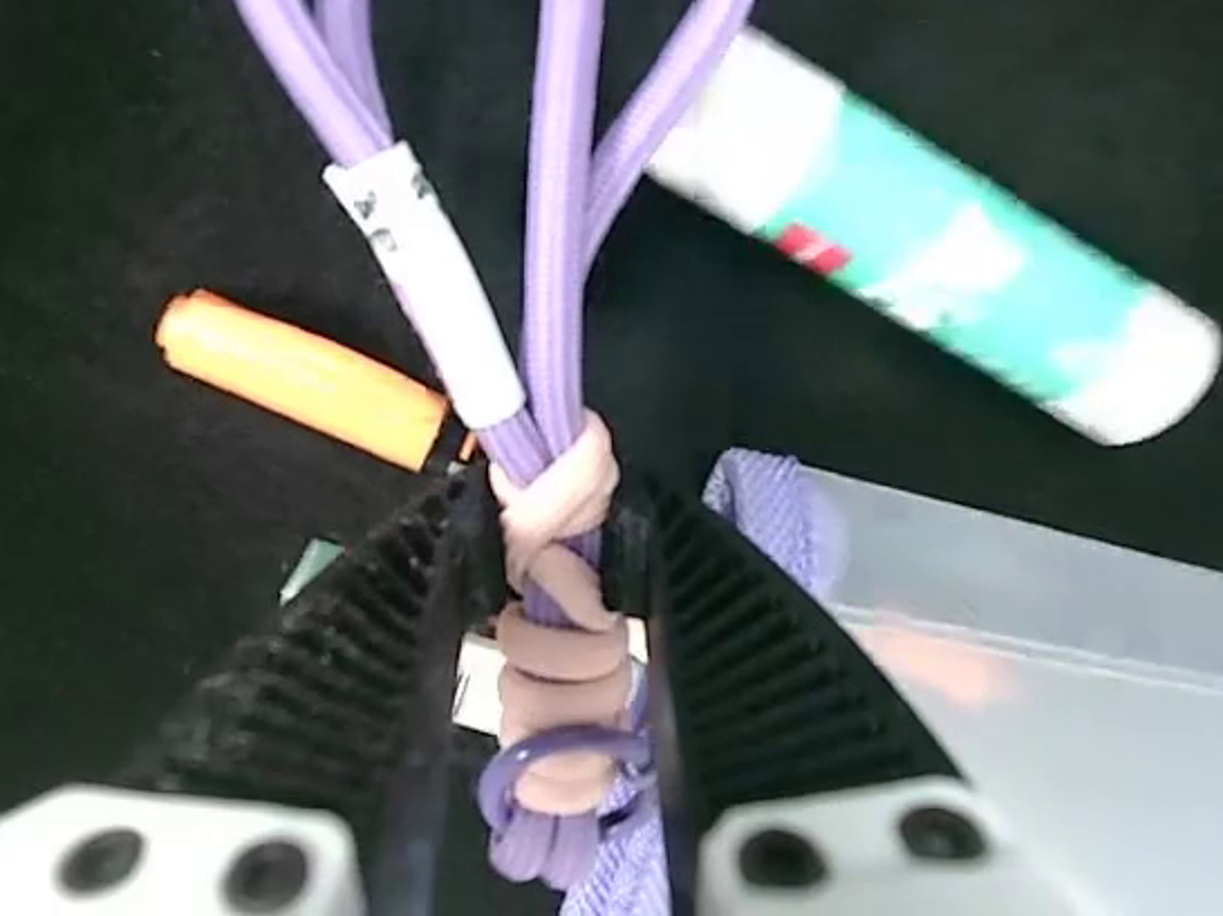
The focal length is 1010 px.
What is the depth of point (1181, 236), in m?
0.15
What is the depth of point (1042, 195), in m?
0.14
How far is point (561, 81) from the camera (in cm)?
10.8
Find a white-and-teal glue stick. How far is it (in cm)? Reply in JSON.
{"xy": [794, 160], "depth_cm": 12.7}
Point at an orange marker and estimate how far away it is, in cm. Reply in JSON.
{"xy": [301, 377], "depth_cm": 15.0}
